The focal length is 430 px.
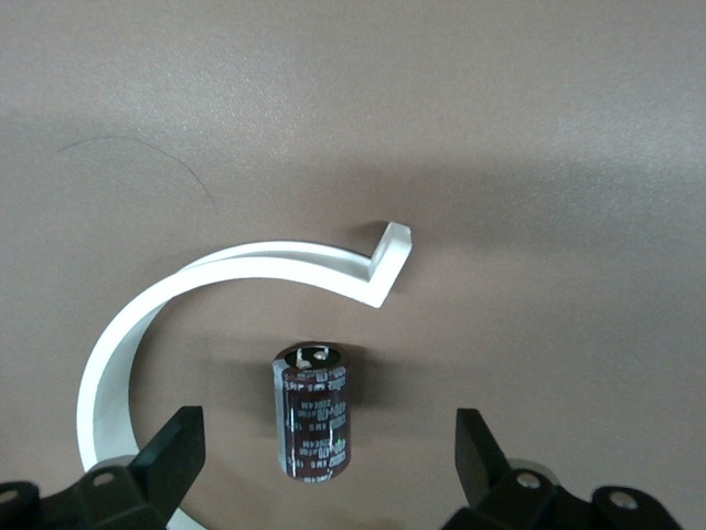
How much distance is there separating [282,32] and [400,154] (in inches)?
2.32

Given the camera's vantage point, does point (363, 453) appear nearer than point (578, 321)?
No

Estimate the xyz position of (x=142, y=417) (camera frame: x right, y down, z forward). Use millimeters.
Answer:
(-96, 66, 190)

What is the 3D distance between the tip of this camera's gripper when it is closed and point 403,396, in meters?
0.036

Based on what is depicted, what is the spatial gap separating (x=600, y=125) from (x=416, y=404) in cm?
12.9

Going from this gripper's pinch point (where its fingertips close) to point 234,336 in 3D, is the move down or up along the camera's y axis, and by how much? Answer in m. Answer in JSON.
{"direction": "up", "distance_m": 0.034}

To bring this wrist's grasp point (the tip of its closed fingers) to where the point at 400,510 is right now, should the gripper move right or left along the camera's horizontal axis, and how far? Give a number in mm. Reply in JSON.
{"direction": "right", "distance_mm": 31}

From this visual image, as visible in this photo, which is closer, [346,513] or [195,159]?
[195,159]

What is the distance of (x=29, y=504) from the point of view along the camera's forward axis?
0.096m

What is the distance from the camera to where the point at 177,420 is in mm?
137

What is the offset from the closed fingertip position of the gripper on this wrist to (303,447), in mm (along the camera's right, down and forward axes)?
(-9, 4, -5)

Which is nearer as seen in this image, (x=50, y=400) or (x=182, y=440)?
(x=182, y=440)

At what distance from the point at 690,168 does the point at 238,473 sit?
22.3cm

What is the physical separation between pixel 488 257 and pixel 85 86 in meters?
0.164

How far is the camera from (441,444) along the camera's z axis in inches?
7.36

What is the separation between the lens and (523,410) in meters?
0.181

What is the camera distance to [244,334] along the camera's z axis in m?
0.178

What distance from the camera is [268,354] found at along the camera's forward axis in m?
0.181

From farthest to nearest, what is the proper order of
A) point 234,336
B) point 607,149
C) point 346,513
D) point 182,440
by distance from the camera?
point 346,513 → point 234,336 → point 607,149 → point 182,440

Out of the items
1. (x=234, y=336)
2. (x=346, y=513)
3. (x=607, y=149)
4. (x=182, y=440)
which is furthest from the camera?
(x=346, y=513)

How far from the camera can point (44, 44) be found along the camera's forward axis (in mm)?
153

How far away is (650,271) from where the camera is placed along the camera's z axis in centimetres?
16.4

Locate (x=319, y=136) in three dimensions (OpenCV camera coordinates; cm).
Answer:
(-1.4, -4.9, 15.7)

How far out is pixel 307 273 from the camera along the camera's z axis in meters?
0.143

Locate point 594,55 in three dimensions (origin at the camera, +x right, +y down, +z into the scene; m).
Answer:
(0.082, -0.074, 0.146)

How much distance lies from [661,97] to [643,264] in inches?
2.37

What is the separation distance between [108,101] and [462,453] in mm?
177
